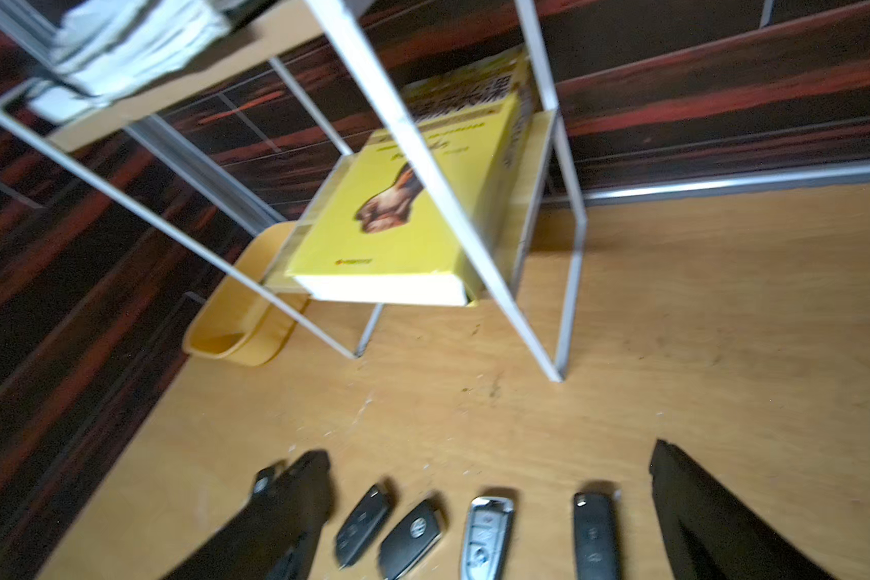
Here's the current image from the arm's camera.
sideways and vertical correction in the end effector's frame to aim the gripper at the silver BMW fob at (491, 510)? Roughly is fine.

Right 1 centimetre, down 22 centimetres.

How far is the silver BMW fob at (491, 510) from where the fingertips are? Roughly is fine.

25 centimetres.

